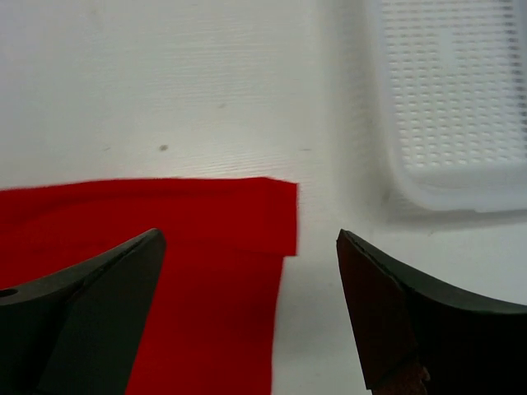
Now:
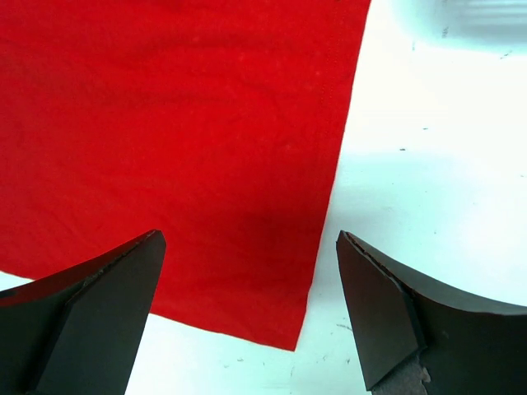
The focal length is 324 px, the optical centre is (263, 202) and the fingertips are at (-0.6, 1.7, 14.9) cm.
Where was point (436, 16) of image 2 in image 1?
[382, 209]
